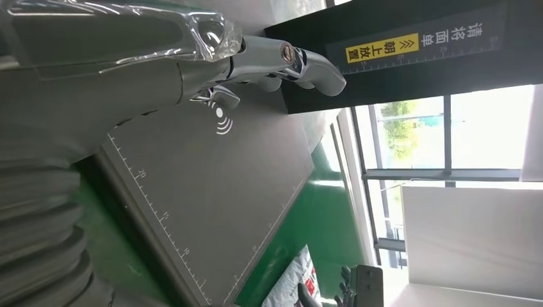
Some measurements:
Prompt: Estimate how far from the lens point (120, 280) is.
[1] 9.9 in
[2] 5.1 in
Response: 1

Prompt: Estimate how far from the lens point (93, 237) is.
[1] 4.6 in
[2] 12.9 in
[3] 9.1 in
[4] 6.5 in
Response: 3

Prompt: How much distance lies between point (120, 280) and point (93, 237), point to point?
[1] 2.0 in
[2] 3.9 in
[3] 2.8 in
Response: 1

